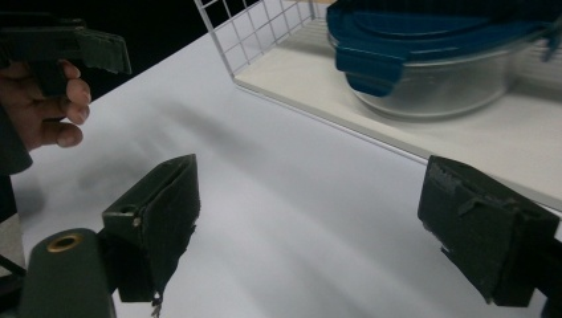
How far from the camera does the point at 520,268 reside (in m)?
0.062

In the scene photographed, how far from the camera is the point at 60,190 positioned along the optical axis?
0.310m

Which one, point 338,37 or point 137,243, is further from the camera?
point 338,37

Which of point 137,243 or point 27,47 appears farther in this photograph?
point 27,47

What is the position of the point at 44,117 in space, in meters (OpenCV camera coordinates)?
(-0.199, -0.035, 0.241)

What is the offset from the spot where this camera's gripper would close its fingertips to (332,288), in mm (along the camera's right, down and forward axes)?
(21, 69, 56)

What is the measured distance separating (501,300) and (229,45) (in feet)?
1.504

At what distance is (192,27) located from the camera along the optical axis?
0.681 meters

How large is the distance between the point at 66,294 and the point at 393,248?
167 millimetres

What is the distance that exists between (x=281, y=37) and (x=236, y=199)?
0.266 metres

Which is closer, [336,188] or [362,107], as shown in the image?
[336,188]

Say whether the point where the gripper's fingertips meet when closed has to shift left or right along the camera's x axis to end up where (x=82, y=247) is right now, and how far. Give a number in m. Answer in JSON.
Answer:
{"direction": "left", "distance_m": 0.048}

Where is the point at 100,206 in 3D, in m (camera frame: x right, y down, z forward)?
(-0.173, 0.045, 0.274)

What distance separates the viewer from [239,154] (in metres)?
0.272

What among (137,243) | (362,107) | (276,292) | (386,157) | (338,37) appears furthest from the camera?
(362,107)

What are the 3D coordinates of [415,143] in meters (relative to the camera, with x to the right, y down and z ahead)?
(0.097, -0.011, 0.206)

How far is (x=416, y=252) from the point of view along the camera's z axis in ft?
0.554

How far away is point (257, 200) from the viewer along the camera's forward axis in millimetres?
228

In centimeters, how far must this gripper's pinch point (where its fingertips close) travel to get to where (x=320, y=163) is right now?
12.7

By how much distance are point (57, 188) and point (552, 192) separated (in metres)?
0.422

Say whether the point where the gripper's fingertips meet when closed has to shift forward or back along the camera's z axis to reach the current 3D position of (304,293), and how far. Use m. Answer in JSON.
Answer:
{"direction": "forward", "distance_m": 0.058}

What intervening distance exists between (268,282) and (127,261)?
132mm

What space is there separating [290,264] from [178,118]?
23.7 cm

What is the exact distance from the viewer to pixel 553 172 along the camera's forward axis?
0.538 ft

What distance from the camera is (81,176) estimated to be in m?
0.316

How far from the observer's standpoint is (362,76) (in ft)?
0.612

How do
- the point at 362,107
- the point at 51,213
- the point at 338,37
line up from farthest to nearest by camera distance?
the point at 51,213 → the point at 362,107 → the point at 338,37
